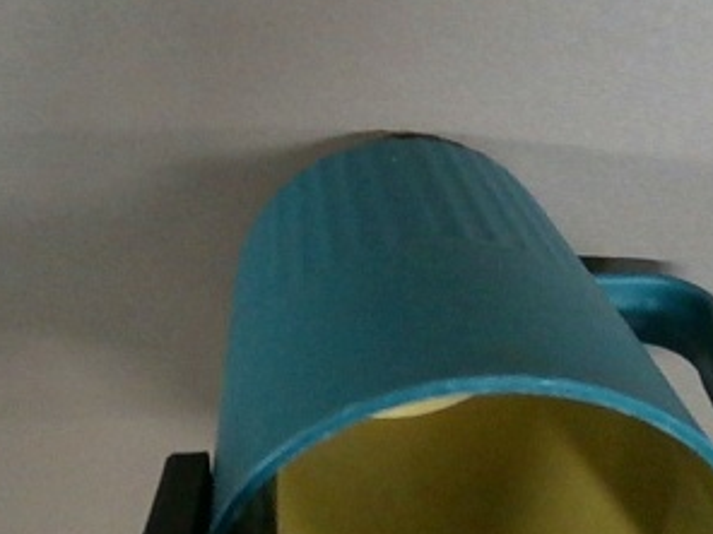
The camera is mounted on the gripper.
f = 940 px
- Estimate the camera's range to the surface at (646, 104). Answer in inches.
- About 8.1 in from the camera.
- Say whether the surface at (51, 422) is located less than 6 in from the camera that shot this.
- no
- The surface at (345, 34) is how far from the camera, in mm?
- Depth: 199 mm.
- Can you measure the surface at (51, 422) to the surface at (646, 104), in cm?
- ~16.9 cm
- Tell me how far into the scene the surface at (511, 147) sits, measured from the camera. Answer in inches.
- Approximately 8.3 in.
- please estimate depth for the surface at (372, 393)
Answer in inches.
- Close to 4.9 in.
